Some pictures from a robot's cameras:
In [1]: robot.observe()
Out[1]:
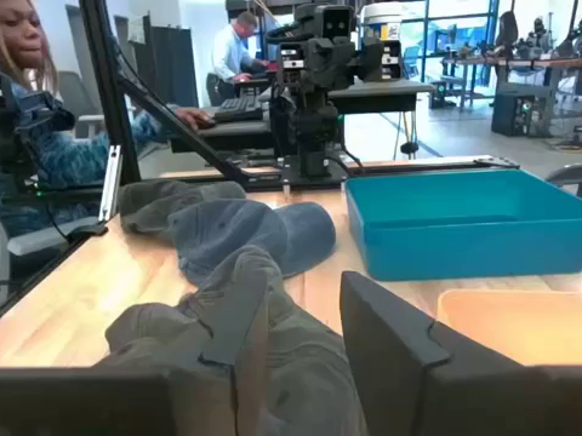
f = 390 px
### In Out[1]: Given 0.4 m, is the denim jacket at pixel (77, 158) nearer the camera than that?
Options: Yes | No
No

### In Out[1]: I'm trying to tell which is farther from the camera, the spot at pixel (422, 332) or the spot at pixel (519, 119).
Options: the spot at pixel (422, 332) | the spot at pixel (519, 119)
the spot at pixel (519, 119)

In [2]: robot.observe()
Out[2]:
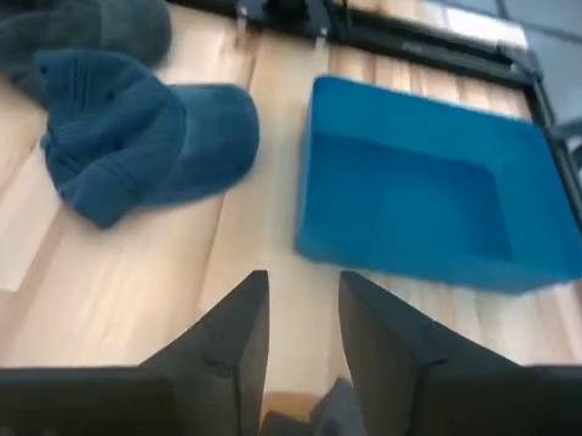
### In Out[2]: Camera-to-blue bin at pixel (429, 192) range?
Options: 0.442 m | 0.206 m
0.442 m

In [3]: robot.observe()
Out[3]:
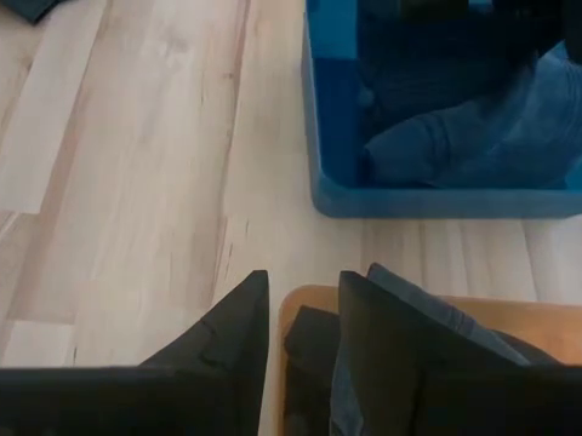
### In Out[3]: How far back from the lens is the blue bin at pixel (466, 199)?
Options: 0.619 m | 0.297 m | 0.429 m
0.297 m

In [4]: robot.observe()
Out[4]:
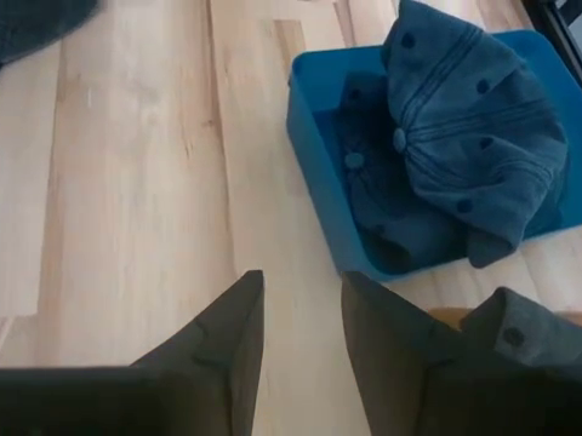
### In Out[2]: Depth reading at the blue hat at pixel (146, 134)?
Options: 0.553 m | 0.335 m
0.335 m

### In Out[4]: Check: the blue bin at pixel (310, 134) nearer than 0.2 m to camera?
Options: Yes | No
No

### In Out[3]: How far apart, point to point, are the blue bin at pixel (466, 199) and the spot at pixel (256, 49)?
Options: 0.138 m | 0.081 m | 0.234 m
0.234 m

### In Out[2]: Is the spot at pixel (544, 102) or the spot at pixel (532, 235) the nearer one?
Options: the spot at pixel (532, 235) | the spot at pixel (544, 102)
the spot at pixel (532, 235)

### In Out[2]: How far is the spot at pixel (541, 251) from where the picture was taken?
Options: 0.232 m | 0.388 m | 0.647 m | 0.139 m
0.388 m

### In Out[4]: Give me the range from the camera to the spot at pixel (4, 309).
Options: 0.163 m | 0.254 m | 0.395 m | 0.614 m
0.254 m

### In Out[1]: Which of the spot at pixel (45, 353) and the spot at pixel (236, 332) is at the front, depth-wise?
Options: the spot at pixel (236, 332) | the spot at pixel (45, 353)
the spot at pixel (236, 332)

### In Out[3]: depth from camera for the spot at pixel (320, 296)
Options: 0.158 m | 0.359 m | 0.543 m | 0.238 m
0.238 m

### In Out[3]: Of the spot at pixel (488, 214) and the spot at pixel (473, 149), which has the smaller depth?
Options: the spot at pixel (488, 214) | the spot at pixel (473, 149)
the spot at pixel (473, 149)

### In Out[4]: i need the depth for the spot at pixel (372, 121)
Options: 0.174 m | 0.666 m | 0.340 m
0.340 m

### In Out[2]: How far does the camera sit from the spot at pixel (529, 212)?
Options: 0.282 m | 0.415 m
0.415 m

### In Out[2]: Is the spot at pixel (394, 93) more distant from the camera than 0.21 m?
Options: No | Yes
Yes

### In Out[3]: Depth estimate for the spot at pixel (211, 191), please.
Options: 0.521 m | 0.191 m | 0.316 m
0.316 m

